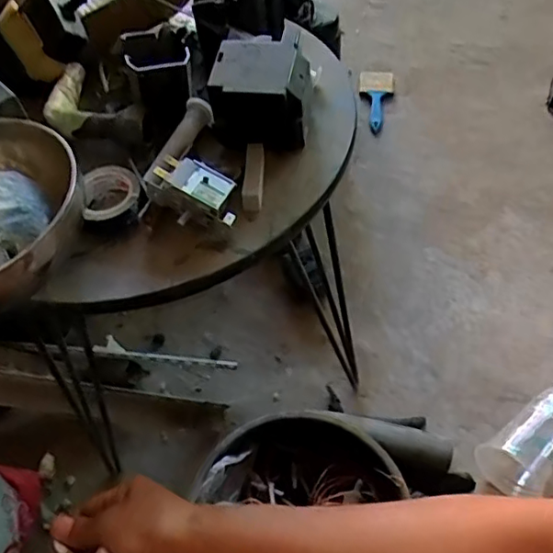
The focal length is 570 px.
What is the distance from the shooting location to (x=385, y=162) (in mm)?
1051

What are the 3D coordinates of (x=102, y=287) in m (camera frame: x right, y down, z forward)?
(-0.117, 0.008, 0.385)

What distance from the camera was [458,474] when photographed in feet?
2.36

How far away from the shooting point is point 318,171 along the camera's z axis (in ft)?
1.43

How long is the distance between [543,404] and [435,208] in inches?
15.78

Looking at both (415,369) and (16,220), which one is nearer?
(16,220)

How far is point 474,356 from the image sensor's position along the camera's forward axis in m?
0.83

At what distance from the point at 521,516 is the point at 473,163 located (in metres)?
0.84

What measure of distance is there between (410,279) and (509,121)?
1.362 ft

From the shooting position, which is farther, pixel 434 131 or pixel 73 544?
pixel 434 131

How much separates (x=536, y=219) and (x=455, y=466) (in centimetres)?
45.9

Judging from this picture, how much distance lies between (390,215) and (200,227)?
0.64 m

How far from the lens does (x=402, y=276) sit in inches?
35.91

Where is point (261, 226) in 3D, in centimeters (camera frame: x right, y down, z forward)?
(-1.1, -3.6, 41.2)

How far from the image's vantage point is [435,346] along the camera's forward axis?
0.84 m

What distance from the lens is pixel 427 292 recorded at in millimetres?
894

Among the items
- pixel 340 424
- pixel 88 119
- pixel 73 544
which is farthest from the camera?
pixel 340 424

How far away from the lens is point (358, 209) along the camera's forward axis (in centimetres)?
98.4

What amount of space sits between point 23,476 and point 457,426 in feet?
1.88

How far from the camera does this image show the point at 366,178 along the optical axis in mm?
1015

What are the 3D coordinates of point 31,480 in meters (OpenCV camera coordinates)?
(-0.314, 0.262, 0.734)

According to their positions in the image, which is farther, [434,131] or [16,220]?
[434,131]

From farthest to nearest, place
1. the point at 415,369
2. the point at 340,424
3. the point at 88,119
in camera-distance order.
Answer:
the point at 415,369
the point at 340,424
the point at 88,119
